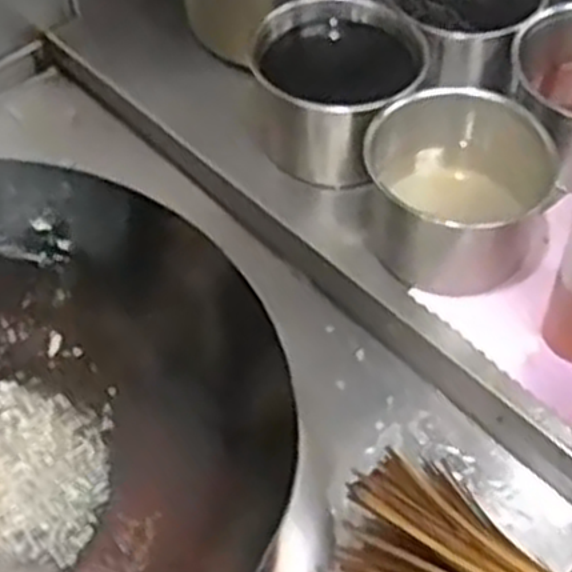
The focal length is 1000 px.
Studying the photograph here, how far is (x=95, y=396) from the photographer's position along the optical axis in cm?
71.8

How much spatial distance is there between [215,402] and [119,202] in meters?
0.158

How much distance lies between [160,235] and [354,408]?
25.3 centimetres

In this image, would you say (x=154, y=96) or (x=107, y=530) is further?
(x=154, y=96)

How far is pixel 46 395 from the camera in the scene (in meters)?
0.722

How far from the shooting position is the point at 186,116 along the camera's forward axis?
0.991m

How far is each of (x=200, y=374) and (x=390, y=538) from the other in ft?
0.625

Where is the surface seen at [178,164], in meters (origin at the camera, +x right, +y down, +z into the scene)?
(-0.105, -0.119, 1.004)

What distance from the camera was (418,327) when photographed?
840mm

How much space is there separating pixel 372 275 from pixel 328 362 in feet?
0.293

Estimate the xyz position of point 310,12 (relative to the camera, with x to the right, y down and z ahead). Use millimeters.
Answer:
(23, -243, 897)

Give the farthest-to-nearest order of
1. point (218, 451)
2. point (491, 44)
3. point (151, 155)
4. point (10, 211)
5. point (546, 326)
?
point (151, 155)
point (491, 44)
point (546, 326)
point (10, 211)
point (218, 451)

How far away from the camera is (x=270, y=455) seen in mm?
612

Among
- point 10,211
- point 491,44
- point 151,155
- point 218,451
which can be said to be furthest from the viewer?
point 151,155

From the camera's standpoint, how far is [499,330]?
2.705 feet

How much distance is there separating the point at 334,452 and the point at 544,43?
42.6 cm

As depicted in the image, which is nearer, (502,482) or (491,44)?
(502,482)

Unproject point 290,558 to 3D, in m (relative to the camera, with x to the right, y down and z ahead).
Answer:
(0.004, 0.190, 0.699)

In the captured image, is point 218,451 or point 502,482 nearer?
point 218,451

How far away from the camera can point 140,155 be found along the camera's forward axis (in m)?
1.031

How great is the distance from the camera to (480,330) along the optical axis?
0.828m

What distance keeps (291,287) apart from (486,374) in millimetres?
223

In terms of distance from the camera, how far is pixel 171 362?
0.702 meters
